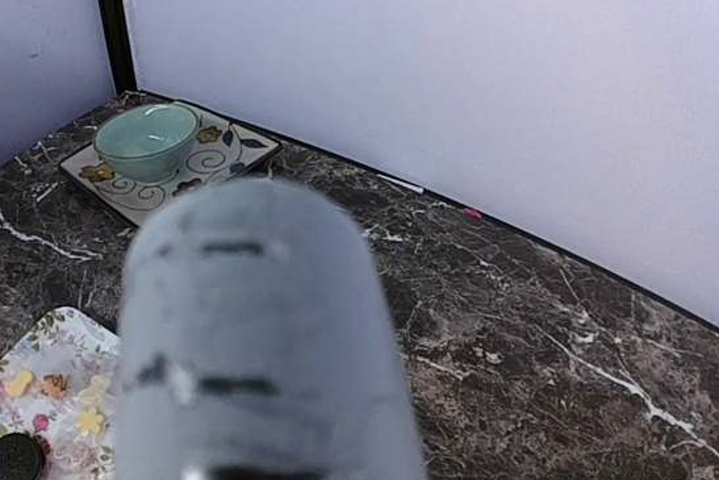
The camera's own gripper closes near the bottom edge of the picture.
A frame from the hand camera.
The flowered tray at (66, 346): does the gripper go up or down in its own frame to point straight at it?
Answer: down
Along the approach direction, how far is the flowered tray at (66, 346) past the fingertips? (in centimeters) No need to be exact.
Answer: 21 cm
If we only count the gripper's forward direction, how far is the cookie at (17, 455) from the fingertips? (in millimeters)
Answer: 107 mm
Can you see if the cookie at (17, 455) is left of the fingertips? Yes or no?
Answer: yes
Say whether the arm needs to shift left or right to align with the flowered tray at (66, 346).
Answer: left
